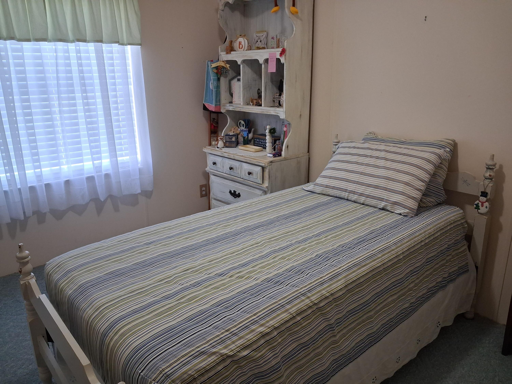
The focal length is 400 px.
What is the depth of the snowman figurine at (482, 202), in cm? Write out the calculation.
Opposite edges: (482, 191), (482, 214)
Physical span ≈ 12.0 cm
Span in the image = 214 - 191 = 23 px
Depth = focal length · physical span / span in the image = 400 · 12.0 / 23 = 208.7 cm
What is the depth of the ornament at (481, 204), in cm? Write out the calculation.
Opposite edges: (481, 191), (481, 214)
Physical span ≈ 11.9 cm
Span in the image = 214 - 191 = 23 px
Depth = focal length · physical span / span in the image = 400 · 11.9 / 23 = 207.0 cm
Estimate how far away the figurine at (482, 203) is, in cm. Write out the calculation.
Opposite edges: (481, 191), (482, 214)
Physical span ≈ 11.9 cm
Span in the image = √((482 - 481)² + (214 - 191)²) = 23 px
Depth = focal length · physical span / span in the image = 400 · 11.9 / 23 = 207.0 cm
